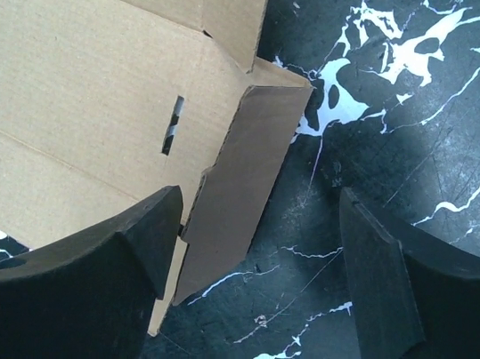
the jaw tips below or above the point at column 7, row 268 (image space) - above
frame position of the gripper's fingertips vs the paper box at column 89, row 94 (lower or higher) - lower
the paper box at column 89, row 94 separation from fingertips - 102 mm
